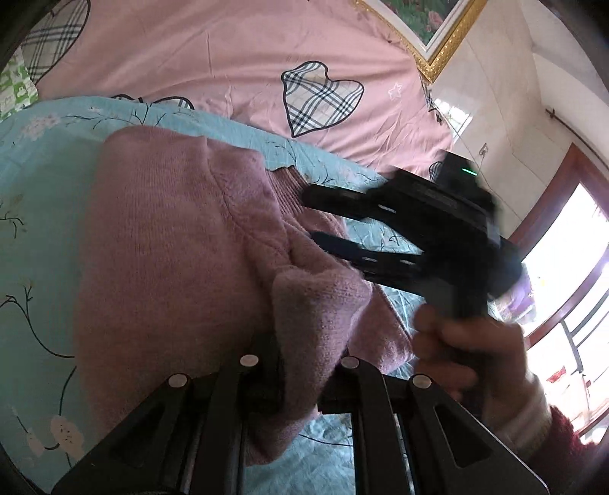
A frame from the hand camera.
Taking depth into account, what's the distance between the spot at pixel [142, 301] and the spot at pixel [280, 416]? Looks like 8.5 centimeters.
What's the distance between the spot at pixel [345, 380] and the spot at pixel [128, 106]? Around 43.2 centimeters, point to point.
Tell me how far into the scene the spot at pixel [280, 416] sits, measured from the camera. That's 7.5 centimeters.
Give the depth of the spot at pixel [359, 198] relative to the camera. The depth is 14.3 centimeters.
Camera distance of the spot at pixel [171, 91]? Estimated at 28.0 centimeters.
Checking: how far is the spot at pixel [218, 75] from my camera right now? Looks like 29.2 centimeters.
How far away from the viewer does the spot at pixel [128, 106] sit? About 23.7 centimeters from the camera.
